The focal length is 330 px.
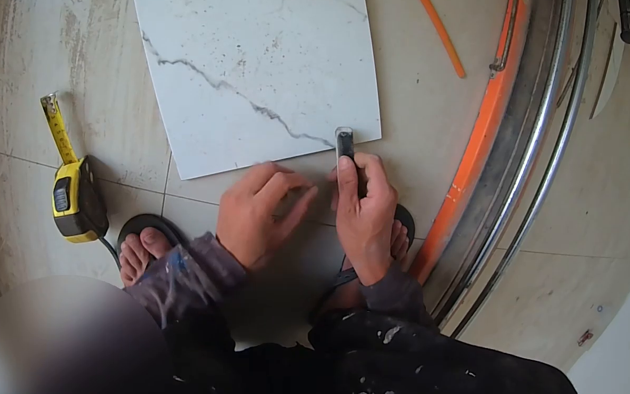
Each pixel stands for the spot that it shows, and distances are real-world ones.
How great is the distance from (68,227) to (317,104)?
31.5 cm

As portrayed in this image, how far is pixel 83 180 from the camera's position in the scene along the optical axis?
0.296m

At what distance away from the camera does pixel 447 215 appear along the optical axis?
473mm

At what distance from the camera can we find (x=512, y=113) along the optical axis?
407 millimetres

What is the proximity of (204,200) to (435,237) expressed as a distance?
34.9cm

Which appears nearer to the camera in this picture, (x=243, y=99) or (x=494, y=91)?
(x=243, y=99)

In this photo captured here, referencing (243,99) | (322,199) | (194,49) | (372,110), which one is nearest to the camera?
(194,49)

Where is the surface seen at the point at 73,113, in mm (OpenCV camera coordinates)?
(-280, -93, 293)

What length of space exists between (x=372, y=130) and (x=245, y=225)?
189 mm

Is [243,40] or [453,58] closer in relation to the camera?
[243,40]

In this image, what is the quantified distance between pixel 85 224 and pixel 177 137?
14.8 cm

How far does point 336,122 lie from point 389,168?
109 millimetres

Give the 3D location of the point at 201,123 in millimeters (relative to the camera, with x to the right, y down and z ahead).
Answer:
(-124, -81, 335)

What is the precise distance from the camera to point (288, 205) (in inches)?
14.20

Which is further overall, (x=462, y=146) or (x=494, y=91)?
(x=462, y=146)

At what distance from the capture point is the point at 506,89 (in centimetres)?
38.8

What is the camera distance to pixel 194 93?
316mm

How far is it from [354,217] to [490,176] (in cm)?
25.6

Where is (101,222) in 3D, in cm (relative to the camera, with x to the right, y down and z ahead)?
(-25.3, 3.6, 32.6)

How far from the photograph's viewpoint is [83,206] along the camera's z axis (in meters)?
0.292

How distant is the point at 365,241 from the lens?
0.354 m

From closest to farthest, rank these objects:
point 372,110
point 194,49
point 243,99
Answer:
point 194,49
point 243,99
point 372,110

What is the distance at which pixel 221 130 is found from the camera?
0.344 metres
